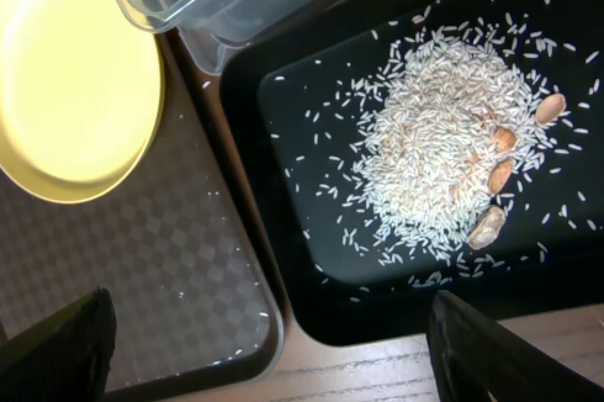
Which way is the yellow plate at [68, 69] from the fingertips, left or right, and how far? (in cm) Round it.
16 to the left
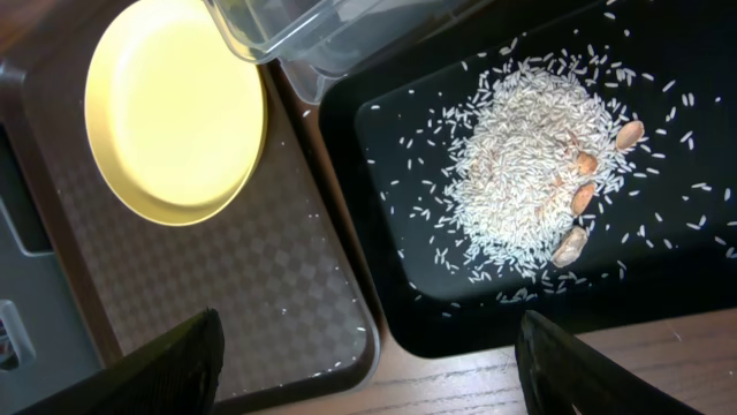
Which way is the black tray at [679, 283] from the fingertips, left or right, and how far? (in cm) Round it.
18 to the right
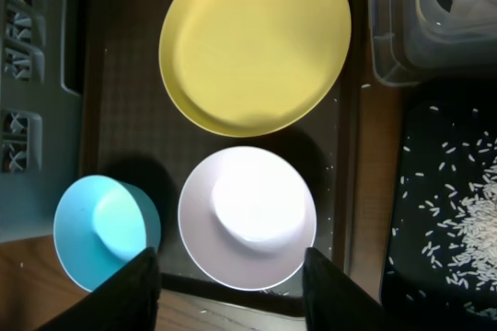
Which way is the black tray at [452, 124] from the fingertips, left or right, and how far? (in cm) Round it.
18 to the right
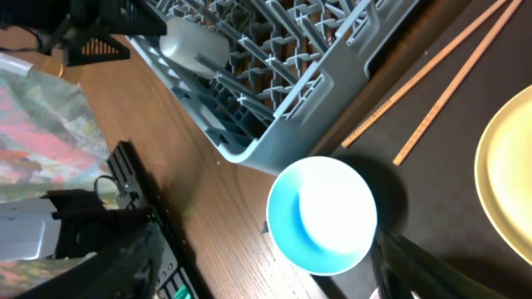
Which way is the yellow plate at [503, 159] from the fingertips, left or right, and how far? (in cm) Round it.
21 to the right
